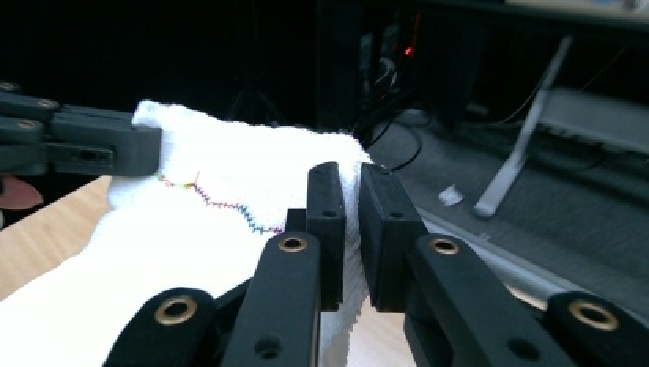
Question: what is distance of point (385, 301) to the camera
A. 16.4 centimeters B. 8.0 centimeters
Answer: B

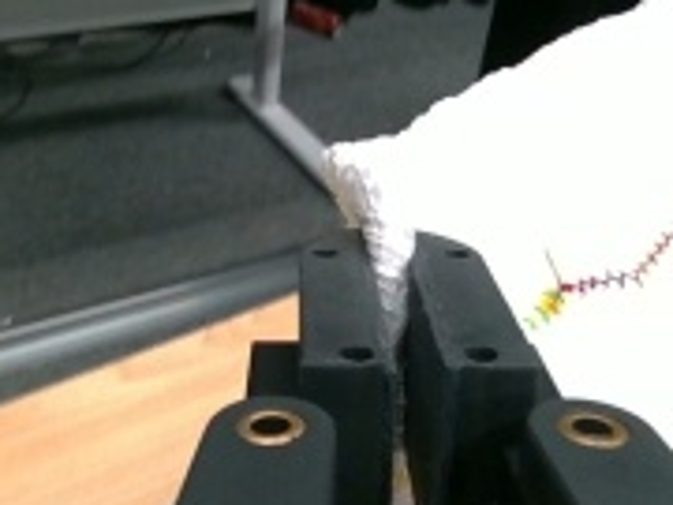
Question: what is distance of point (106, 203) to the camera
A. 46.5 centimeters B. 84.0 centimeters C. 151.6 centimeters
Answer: C

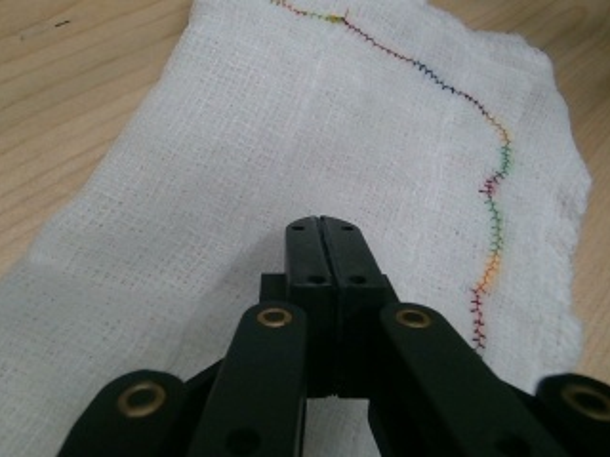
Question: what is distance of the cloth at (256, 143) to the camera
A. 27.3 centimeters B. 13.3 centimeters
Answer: B

